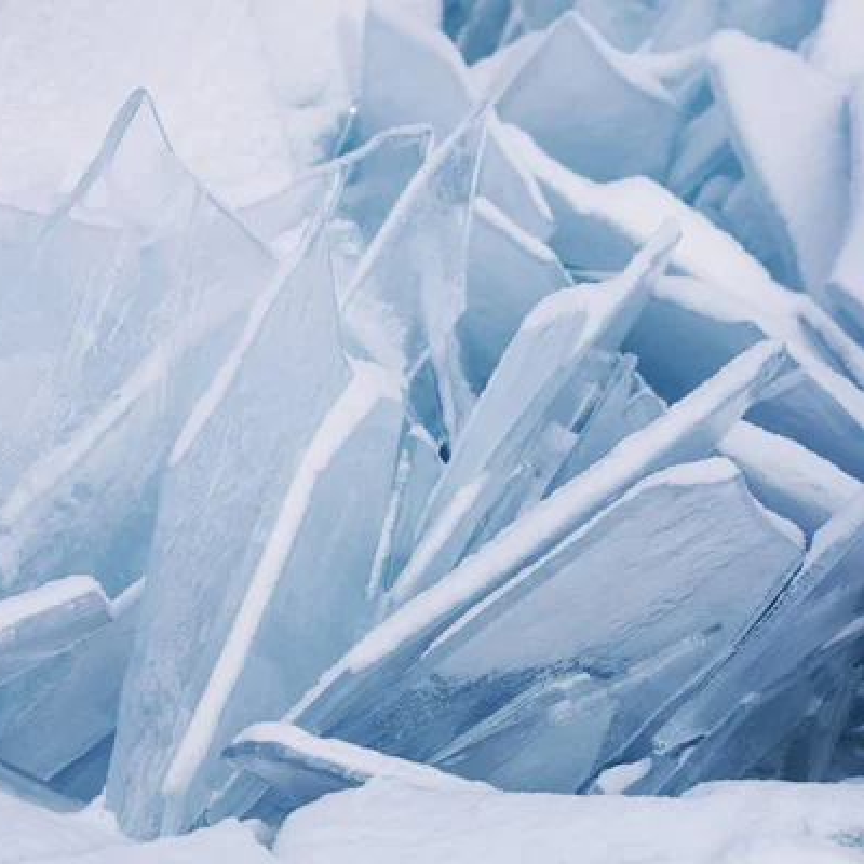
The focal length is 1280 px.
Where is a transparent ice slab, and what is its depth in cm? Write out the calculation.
Pixel: (534, 538)
Opposite edges: (292, 720), (780, 348)
Size in pixels = √((780 - 292)² + (720 - 348)²) = 614 px
Actual size ≈ 77.8 cm
Depth = focal length · actual size / size in pixels = 1280 · 77.8 / 614 = 162.2 cm
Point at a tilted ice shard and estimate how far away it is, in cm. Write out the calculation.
Pixel: (225, 534)
Opposite edges: (130, 832), (325, 223)
Size in pixels = √((325 - 130)² + (832 - 223)²) = 639 px
Actual size ≈ 84.6 cm
Depth = focal length · actual size / size in pixels = 1280 · 84.6 / 639 = 169.5 cm
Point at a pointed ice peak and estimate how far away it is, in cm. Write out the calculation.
Pixel: (597, 104)
Opposite edges: (525, 61), (668, 158)
Size in pixels = √((668 - 525)² + (158 - 61)²) = 173 px
Actual size ≈ 36.4 cm
Depth = focal length · actual size / size in pixels = 1280 · 36.4 / 173 = 269.3 cm
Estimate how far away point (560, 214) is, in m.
2.462
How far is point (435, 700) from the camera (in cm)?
165.9
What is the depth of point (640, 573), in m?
1.627
